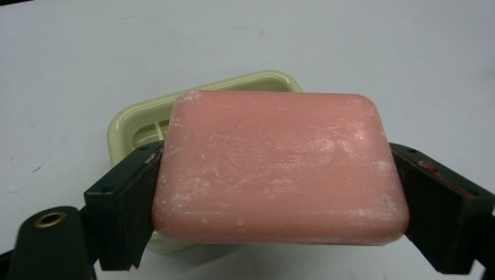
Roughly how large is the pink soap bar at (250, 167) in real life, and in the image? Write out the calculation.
Real size ~ 7.1 cm
Opposite edges: (162, 166), (395, 169)
Size in the image = sqrt((395 - 162)**2 + (169 - 166)**2) = 233 px
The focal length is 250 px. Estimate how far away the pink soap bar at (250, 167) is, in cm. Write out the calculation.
Depth = focal length * real size / size in the image = 250 * 7.1 / 233 = 7.6 cm
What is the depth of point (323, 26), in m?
0.251
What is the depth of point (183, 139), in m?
0.080
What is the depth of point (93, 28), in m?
0.232
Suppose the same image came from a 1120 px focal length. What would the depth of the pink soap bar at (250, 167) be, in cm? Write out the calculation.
Depth = focal length * real size / size in the image = 1120 * 7.1 / 233 = 34.1 cm
